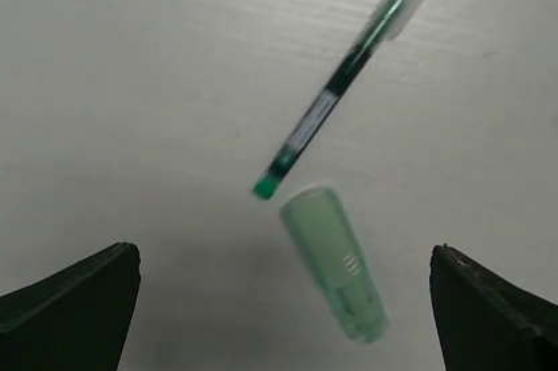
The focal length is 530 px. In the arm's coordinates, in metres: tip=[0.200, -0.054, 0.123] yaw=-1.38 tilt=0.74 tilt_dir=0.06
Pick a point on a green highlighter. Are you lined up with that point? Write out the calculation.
Green highlighter: pixel (313, 214)
Going straight down, the gripper lands at: (266, 197)
Offset right in the picture ≈ 0.022 m
Offset up in the picture ≈ -0.008 m
Picture right, in the arm's axes = (cos(yaw), sin(yaw)) = (cos(-1.38), sin(-1.38)) = (0.190, -0.982)
Picture up, in the arm's axes = (-sin(yaw), cos(yaw)) = (0.982, 0.190)
Move = offset right · picture right + offset up · picture up = 0.022 · (0.190, -0.982) + (-0.008) · (0.982, 0.190) = (-0.004, -0.023) m
Target = tip + move = (0.200, -0.054) + (-0.004, -0.023) = (0.196, -0.077) m
Distance to move = √((-0.004)² + (-0.023)²) = 0.023 m
Lined up (within 0.02 m)? 0.023 ≥ 0.02, so no
